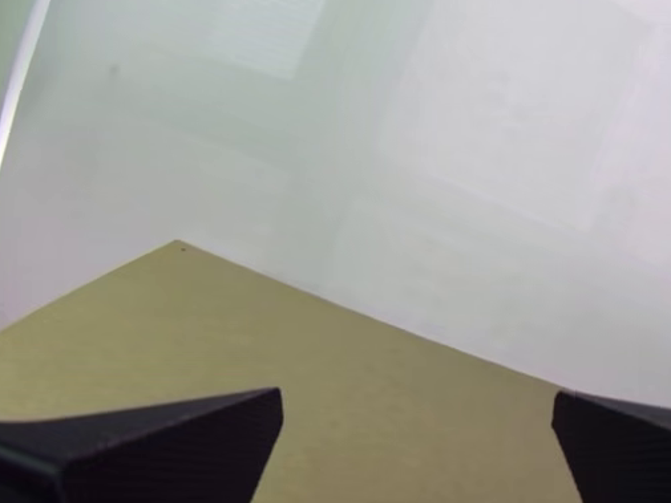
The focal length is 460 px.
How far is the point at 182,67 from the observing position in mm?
542

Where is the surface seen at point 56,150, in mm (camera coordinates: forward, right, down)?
(586, -425, -155)

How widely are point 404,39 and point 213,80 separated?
0.788 feet

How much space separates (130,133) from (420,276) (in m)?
0.433

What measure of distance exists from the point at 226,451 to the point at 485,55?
53.8cm

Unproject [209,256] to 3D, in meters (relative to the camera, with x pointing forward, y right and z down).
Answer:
(0.570, -0.161, 0.005)

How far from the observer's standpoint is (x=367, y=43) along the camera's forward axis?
51.2cm

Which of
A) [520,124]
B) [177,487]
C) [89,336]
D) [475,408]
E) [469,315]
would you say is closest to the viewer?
[177,487]

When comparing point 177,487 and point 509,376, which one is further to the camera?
point 509,376

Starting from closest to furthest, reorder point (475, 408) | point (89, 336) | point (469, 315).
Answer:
point (89, 336) < point (475, 408) < point (469, 315)

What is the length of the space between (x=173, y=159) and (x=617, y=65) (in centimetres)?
58.7

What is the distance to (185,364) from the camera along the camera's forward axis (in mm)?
342

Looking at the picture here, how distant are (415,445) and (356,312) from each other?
24.4 centimetres

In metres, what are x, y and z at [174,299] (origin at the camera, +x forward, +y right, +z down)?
(0.434, -0.160, 0.044)

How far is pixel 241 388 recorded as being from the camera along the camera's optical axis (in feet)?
1.119

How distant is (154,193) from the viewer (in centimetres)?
58.0

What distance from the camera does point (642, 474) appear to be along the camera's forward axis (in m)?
0.059

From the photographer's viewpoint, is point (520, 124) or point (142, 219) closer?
point (520, 124)

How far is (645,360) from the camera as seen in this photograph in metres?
0.548

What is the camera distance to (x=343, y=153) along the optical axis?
0.542 metres

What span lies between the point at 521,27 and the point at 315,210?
0.344 m

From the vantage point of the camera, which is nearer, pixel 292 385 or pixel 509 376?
pixel 292 385

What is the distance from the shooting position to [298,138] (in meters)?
0.545
